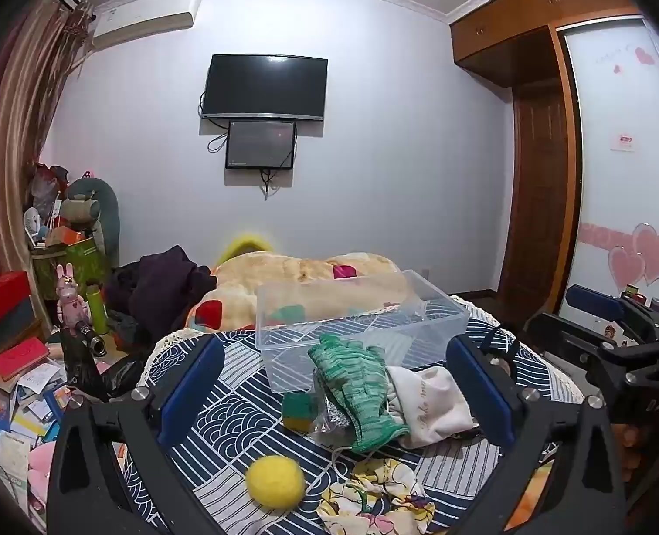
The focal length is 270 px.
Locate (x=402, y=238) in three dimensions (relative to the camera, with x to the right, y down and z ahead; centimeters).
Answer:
(52.3, -20.8, 188.1)

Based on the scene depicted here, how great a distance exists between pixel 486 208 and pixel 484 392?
2.410 meters

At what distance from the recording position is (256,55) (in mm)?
1203

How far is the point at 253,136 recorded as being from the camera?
4.477ft

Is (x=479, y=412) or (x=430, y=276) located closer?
(x=479, y=412)

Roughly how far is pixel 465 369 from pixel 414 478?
0.148m

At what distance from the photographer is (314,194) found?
1.634 metres

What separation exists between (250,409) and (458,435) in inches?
8.65

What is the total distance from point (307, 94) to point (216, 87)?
55.9cm

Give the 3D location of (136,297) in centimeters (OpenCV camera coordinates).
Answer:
(-54.3, 8.7, 61.0)

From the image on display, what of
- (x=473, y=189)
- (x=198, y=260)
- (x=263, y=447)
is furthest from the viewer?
(x=473, y=189)

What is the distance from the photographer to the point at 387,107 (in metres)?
1.564

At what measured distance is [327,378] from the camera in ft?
0.677

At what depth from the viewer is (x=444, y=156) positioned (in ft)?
5.831

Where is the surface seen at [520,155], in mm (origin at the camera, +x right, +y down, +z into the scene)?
(1694, -991, 1787)

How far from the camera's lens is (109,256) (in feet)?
4.110

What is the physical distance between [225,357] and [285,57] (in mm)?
1672

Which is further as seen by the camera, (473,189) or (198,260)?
(473,189)

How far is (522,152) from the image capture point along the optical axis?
1753mm

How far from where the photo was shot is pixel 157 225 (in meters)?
1.424

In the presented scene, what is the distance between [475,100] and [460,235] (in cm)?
119.8

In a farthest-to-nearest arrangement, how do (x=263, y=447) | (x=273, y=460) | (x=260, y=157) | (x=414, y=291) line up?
(x=260, y=157), (x=414, y=291), (x=263, y=447), (x=273, y=460)
